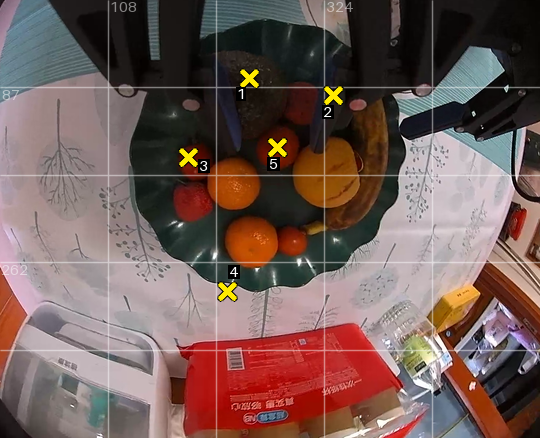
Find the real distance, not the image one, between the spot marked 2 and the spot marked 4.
23.1cm

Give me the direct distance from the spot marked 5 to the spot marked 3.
6.6cm

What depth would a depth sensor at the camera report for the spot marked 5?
15.1cm

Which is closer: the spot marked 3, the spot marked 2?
The spot marked 2

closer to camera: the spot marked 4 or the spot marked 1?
The spot marked 1

